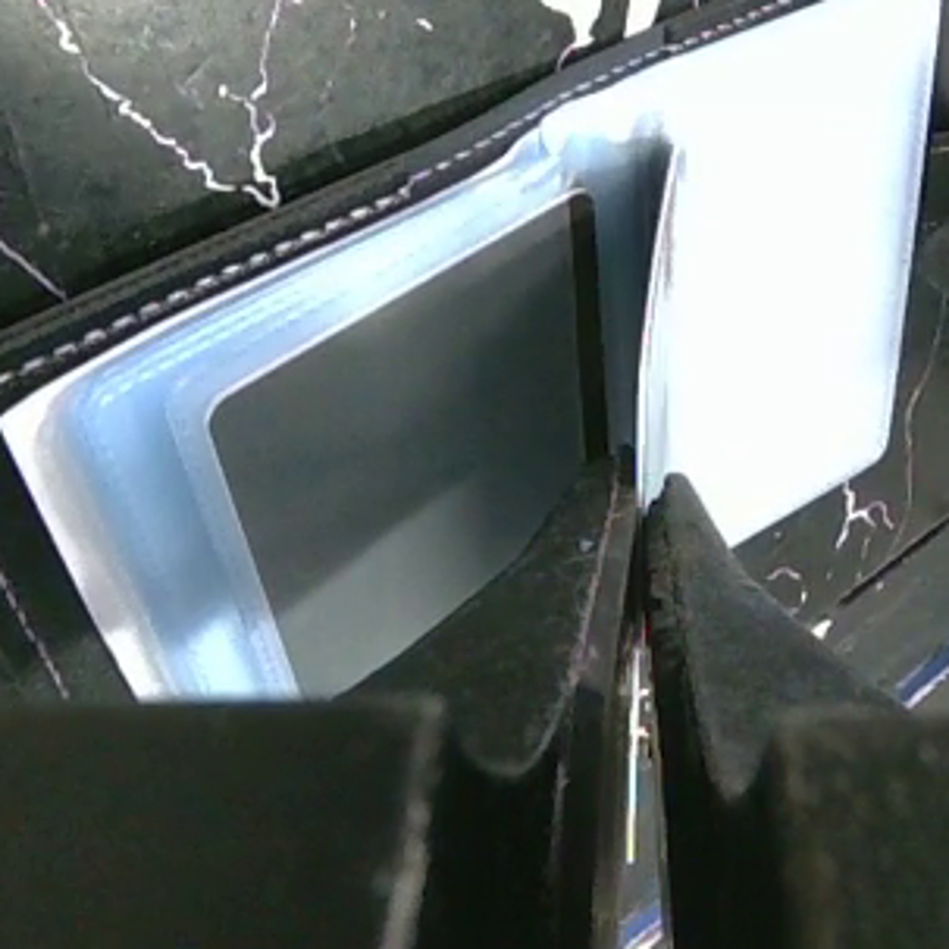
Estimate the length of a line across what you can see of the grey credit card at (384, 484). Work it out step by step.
Actual span ≈ 5.5 cm
Edge pixels: (255, 559), (602, 359)
Span in pixels = sqrt((602 - 255)^2 + (559 - 359)^2) = 401 px
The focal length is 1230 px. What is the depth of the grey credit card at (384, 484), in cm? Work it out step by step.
Distance from the camera = focal length * actual span / span in pixels = 1230 * 5.5 / 401 = 16.9 cm
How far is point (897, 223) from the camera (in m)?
0.214
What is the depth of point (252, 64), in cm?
12.5
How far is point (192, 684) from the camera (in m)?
0.152
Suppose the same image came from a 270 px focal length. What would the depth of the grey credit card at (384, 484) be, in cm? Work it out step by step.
Distance from the camera = focal length * actual span / span in pixels = 270 * 5.5 / 401 = 3.7 cm
